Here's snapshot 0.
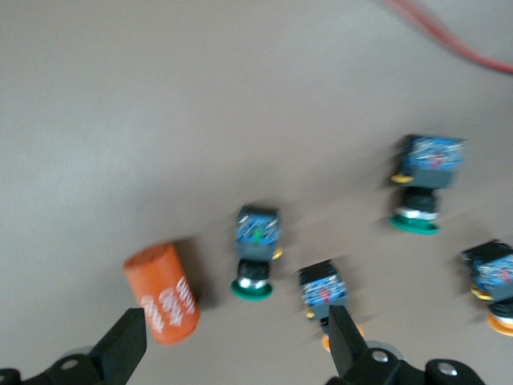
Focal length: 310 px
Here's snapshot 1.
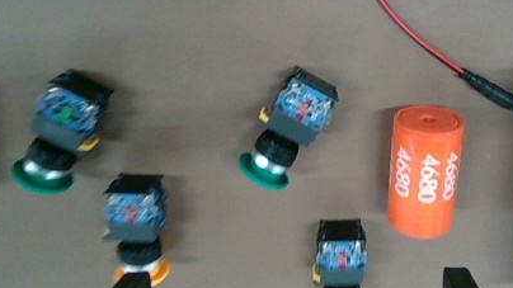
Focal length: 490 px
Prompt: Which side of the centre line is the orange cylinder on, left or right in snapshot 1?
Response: right

